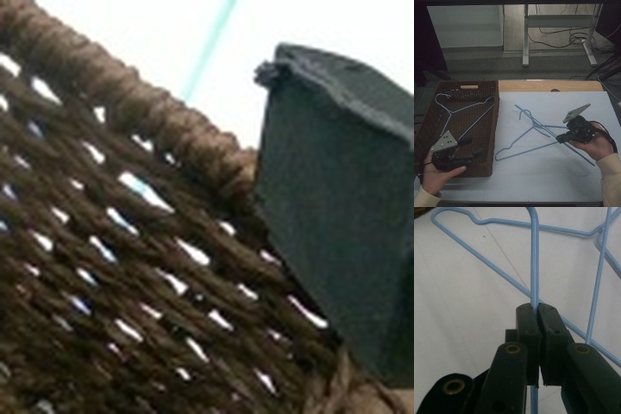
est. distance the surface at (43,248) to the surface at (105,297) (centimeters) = 1.9
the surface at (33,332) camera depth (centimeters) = 20.2
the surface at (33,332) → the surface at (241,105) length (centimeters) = 15.4
